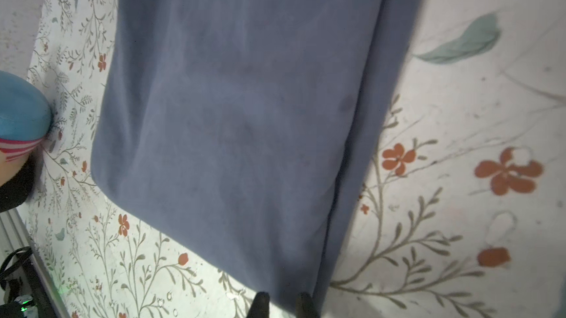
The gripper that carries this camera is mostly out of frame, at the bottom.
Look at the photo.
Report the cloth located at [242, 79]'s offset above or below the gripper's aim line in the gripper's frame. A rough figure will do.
up by 8 centimetres

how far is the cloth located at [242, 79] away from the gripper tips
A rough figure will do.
10 centimetres

